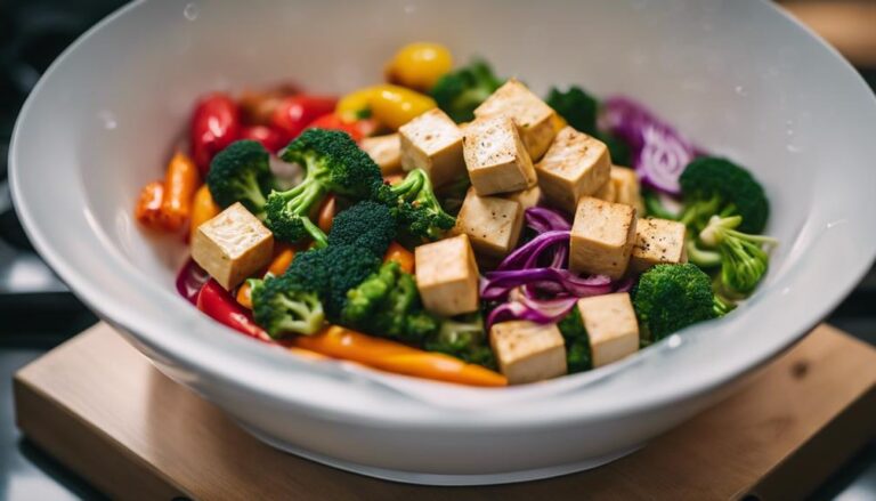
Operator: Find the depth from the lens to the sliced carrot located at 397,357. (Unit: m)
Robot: 0.384
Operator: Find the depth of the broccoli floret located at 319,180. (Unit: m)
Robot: 0.431
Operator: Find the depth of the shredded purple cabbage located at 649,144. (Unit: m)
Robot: 0.492
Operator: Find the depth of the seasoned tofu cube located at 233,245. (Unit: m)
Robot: 0.410
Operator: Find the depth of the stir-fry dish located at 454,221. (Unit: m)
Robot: 0.416
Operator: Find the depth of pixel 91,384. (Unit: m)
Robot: 0.434
